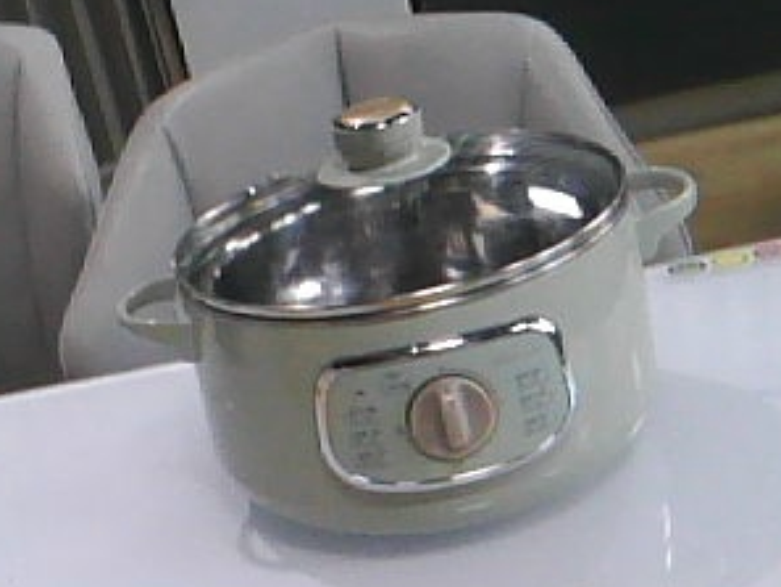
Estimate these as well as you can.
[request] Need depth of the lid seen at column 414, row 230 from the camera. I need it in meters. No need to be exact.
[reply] 0.63 meters.
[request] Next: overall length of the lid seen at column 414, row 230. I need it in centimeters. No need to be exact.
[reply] 23 centimeters.
